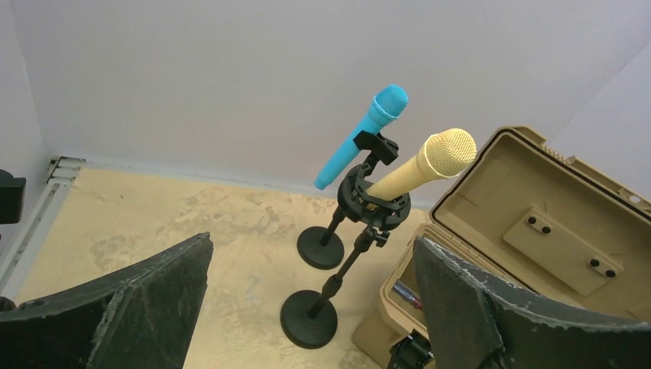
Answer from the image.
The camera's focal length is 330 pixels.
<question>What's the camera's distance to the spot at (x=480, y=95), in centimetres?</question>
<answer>~77.4 cm</answer>
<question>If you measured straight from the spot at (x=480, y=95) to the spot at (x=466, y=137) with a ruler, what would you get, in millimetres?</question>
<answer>~524 mm</answer>
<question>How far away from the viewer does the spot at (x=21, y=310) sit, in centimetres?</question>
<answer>~6.5 cm</answer>
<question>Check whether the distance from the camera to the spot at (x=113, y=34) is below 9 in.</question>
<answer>no</answer>
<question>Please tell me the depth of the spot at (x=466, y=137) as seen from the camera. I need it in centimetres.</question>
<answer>~32.7 cm</answer>
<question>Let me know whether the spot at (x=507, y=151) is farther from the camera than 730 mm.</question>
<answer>no</answer>
